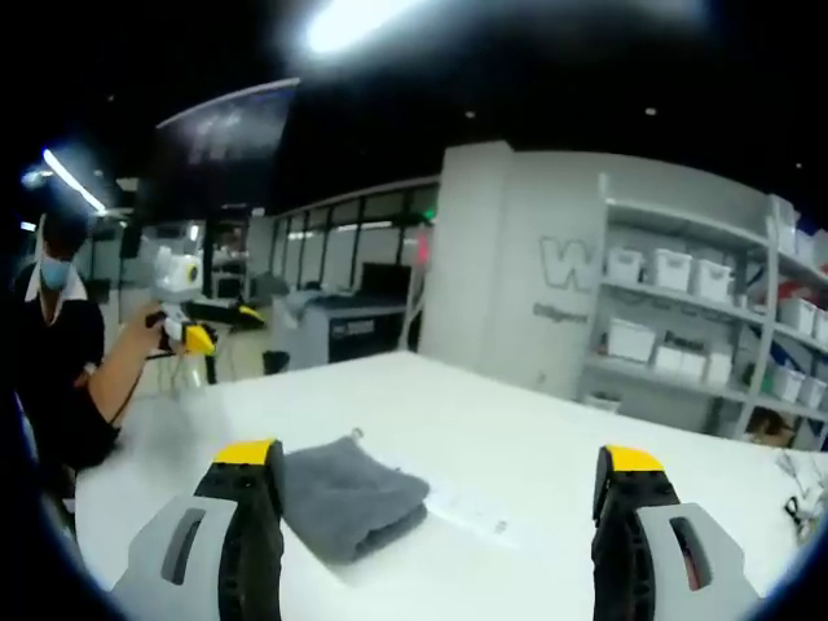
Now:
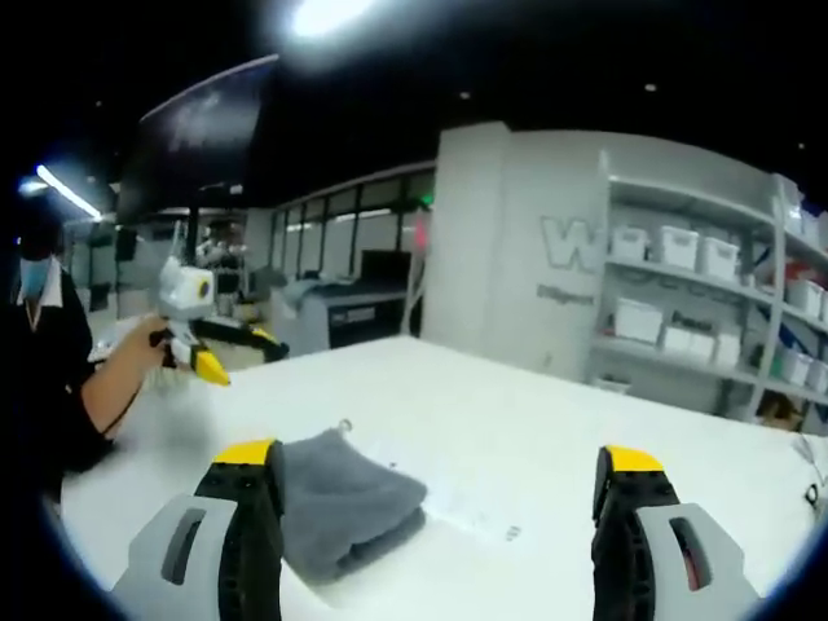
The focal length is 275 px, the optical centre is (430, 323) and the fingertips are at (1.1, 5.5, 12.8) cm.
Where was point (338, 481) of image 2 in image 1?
[354, 480]
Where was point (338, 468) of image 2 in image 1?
[354, 469]
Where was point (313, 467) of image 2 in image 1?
[333, 467]
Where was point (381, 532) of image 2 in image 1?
[392, 521]
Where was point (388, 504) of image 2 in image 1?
[397, 499]
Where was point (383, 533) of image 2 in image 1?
[393, 522]
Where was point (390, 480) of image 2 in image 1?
[397, 480]
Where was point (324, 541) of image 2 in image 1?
[344, 528]
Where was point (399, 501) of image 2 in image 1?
[405, 496]
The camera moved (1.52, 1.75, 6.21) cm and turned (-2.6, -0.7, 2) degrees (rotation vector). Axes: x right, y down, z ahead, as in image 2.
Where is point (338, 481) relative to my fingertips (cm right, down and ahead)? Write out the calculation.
Match in image 1: (354, 480)
Lens distortion: too large to triangulate
Estimated depth ≈ 27.5 cm
Right of the camera ≈ -11.0 cm
Down from the camera ≈ 18.9 cm
From the fingertips = (right, down, depth) − fingertips = (-11.0, 18.9, 27.5) − (1.1, 5.5, 12.8) = (-12.1, 13.4, 14.7) cm
Between the fingers? no
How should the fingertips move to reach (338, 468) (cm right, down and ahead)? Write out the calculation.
Match in image 1: (354, 469)
Lens distortion: too large to triangulate
Estimated depth ≈ 29.4 cm
Right of the camera ≈ -11.5 cm
Down from the camera ≈ 18.1 cm
From the fingertips = (right, down, depth) − fingertips = (-11.5, 18.1, 29.4) − (1.1, 5.5, 12.8) = (-12.6, 12.6, 16.6) cm
Between the fingers? no
